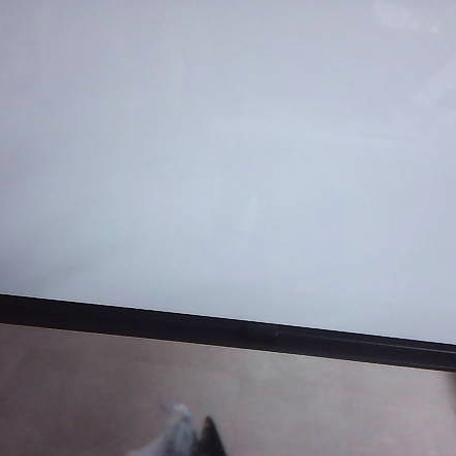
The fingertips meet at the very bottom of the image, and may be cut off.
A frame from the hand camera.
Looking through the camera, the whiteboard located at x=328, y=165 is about 0.40 meters away.
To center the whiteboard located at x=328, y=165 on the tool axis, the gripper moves 0.08 meters to the right and 0.05 meters down.
